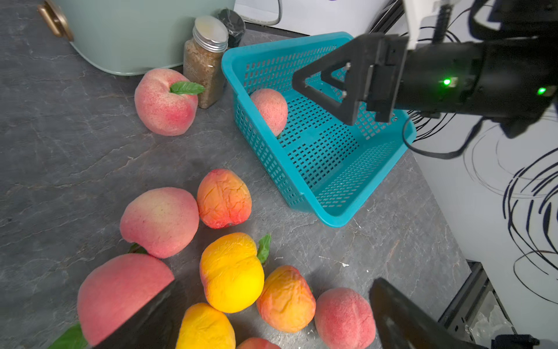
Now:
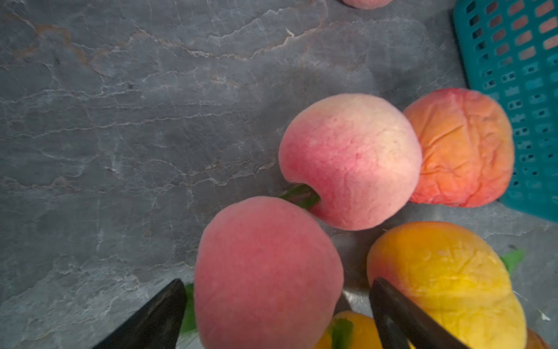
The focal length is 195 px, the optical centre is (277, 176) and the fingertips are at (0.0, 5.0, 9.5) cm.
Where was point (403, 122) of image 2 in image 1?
[170, 198]
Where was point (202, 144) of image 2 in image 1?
[72, 239]
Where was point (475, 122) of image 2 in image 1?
[219, 184]
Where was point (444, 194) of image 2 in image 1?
[218, 220]
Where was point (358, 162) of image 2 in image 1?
[144, 224]
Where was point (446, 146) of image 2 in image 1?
[209, 198]
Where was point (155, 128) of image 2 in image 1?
[32, 240]
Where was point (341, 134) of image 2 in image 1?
[135, 214]
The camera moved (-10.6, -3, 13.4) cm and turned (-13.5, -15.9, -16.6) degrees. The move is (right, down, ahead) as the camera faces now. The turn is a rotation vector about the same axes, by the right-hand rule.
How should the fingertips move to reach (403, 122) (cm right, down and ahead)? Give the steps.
Same point in image 1: (170, 198)
Lens distortion: small
Without the rotation = (170, 198) rotated by (13.5, 15.9, 16.6) degrees = (236, 131)
Parallax in x = 236 - 403 = -167 px
Pixels from centre = 236 - 277 = -41 px
Depth = (focal length * move right - pixels from centre * move ahead) / parallax = (195 * (-10.6) - (-41) * 13.4) / (-167) = (-2067 - (-549.4)) / (-167) = -1517.6 / (-167) = 9.1 cm
Right of the camera = (x - centre x) * depth / focal length = (403 - 277) * 9.1 / 195 = 5.9 cm
Down from the camera = (y - centre y) * depth / focal length = (122 - 176) * 9.1 / 195 = -2.5 cm
From the fingertips = (right, down, depth) - fingertips = (5.9, -2.5, 9.1) - (0.0, 5.0, 9.5) = (5.9, -7.5, -0.4) cm
Between the fingers? no
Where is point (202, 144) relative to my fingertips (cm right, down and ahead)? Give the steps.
Same point in image 1: (72, 239)
Lens distortion: small
Without the rotation = (72, 239) rotated by (13.5, 15.9, 16.6) degrees = (162, 143)
Parallax in x = 162 - 202 = -40 px
Pixels from centre = 162 - 277 = -115 px
Depth = (focal length * move right - pixels from centre * move ahead) / parallax = (195 * (-10.6) - (-115) * 13.4) / (-40) = (-2067 - (-1541)) / (-40) = -526 / (-40) = 13.2 cm
Right of the camera: about -5.1 cm
Down from the camera: about -2.0 cm
From the fingertips = (right, down, depth) - fingertips = (-5.1, -2.0, 13.2) - (0.0, 5.0, 9.5) = (-5.1, -7.0, 3.7) cm
Between the fingers? no
